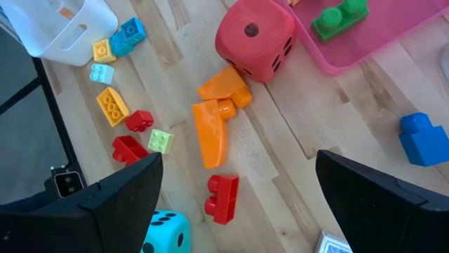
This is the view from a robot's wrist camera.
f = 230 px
Prompt: How far must I translate sideways so my jaws align with the pink tray at (396,16)? Round it.
Response: Looks like 21 centimeters to the right.

Prompt: I need to center on the green brick at (161,139). Shift left or right?
Response: left

Prompt: Is the gripper to the left of the red die at (256,34) in the image? Reply YES or NO.
Response: YES.

Prompt: gripper has to go right for the blue brick at (133,30)? Reply YES or NO.
Response: NO.

Prompt: How much does the wrist need to advance for the fingertips to be even with the green brick at (161,139)? Round it.
Response: The green brick at (161,139) is 23 centimeters ahead.

Prompt: Teleop check — nudging the hand 50 centimeters forward, would it still be short of the pink tray at (396,16)? Reply YES or NO.
Response: NO.

